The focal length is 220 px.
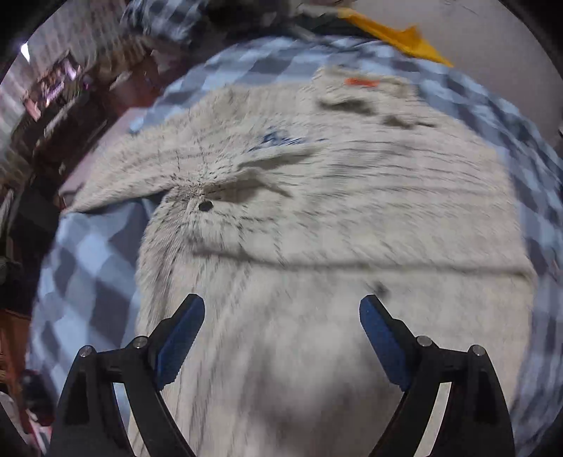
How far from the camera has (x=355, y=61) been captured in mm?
508

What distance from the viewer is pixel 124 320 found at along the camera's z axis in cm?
27.9

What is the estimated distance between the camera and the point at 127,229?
345 millimetres

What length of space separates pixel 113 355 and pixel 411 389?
4.24 inches

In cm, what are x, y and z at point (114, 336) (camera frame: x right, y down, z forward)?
(-29.2, 17.0, 26.6)

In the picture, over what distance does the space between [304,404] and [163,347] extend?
16.9 centimetres

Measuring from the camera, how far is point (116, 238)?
34.2 cm

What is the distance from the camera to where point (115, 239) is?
0.341 metres

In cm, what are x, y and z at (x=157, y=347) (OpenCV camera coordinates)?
(-4.8, 4.2, 6.6)

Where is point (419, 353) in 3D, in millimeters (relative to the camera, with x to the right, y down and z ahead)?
(54, 45, 64)

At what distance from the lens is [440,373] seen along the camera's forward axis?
0.051 meters

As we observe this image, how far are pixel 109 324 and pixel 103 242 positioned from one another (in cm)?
17.5

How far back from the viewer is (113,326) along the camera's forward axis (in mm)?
273

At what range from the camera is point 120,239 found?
0.340m

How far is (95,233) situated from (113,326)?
0.228 meters

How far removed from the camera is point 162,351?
6.6 cm
